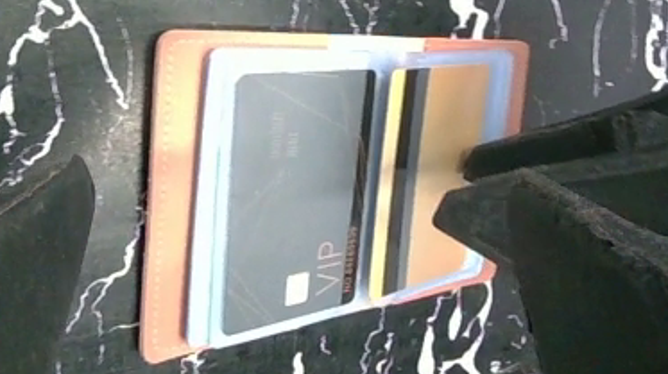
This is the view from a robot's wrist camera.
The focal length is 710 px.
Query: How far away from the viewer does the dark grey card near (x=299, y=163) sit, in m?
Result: Approximately 0.226m.
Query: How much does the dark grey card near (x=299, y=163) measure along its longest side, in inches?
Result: Approximately 3.3in.
